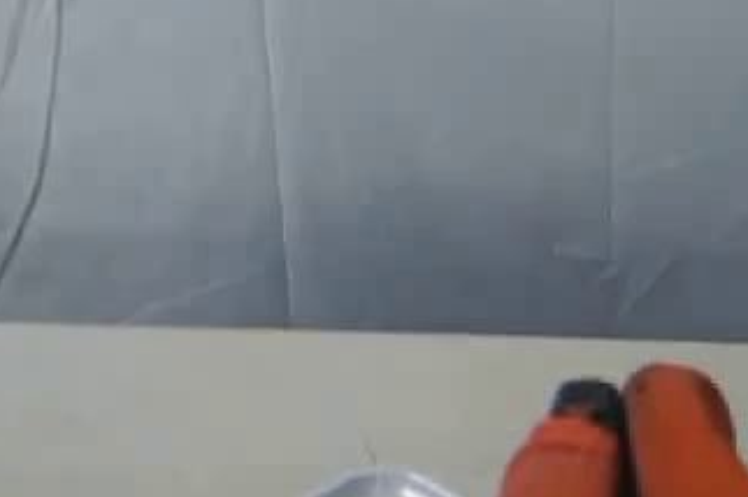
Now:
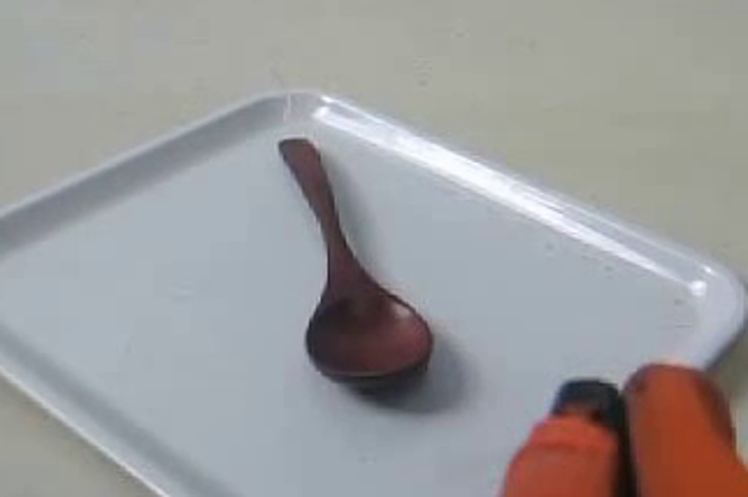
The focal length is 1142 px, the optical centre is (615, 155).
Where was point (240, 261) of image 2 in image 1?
out of view
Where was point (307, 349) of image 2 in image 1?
out of view
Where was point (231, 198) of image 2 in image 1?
out of view
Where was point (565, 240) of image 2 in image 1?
out of view
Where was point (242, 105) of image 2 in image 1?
[338, 484]
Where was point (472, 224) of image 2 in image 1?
out of view
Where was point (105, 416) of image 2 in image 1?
out of view
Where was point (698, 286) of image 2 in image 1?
out of view
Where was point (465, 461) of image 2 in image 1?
out of view
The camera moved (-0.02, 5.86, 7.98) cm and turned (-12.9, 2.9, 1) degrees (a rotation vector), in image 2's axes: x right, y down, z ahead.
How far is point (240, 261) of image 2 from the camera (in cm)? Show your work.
Match in image 1: out of view, so can't triangulate
Depth ≈ 43.8 cm
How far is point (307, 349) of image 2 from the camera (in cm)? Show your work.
Match in image 1: out of view, so can't triangulate
Depth ≈ 38.2 cm
